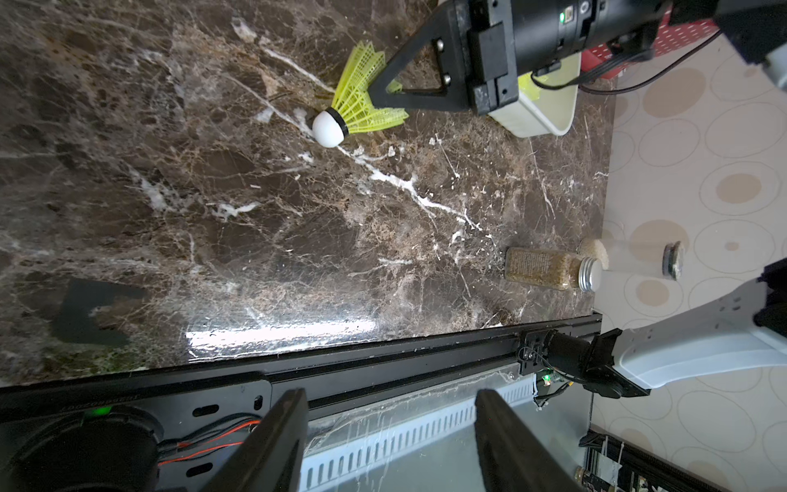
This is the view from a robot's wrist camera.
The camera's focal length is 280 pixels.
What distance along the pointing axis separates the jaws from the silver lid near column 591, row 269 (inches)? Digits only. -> 9.3
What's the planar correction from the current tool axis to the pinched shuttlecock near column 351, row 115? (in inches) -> left: 1.3, then up: 3.0
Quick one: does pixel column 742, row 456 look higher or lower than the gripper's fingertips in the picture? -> lower
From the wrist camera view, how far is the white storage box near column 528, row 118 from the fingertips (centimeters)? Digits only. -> 37.0
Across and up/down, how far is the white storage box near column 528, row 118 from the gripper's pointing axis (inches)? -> right: 7.0, then up: 2.6
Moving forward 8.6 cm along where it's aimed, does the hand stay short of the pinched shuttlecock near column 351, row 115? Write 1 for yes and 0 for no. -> 1
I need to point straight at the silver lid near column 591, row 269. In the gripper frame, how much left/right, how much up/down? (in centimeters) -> right: 25.7, then down: 9.5
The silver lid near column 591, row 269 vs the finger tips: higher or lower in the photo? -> higher
